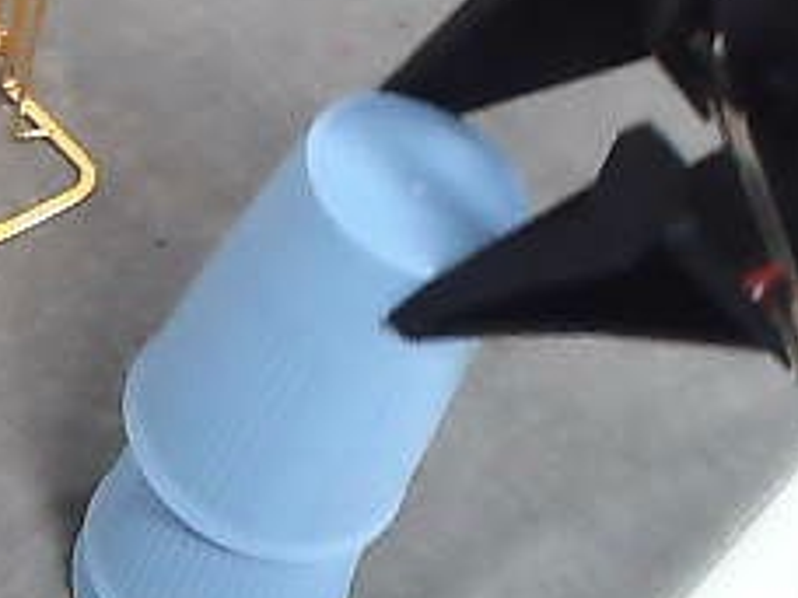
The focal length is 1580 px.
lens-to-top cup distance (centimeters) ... 36.4
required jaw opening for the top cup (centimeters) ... 6.6
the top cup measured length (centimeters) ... 12.7
